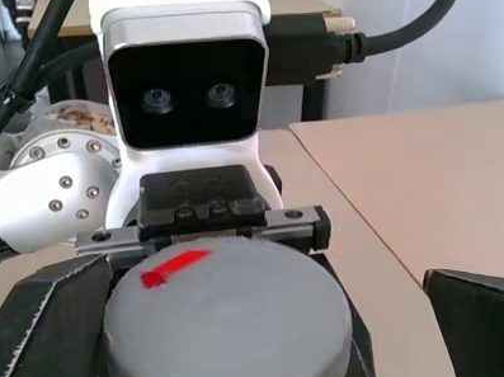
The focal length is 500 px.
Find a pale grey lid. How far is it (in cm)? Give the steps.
Pixel: (229, 320)
Endpoints: (107, 337), (349, 337)
Apparent size = 349 − 107 = 242 px
Real size ≈ 4.3 cm
Depth = focal length × real size / apparent size = 500 × 4.3 / 242 = 8.9 cm
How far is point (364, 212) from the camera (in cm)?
52.6
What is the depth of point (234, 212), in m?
0.14
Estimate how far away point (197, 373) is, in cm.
8.1
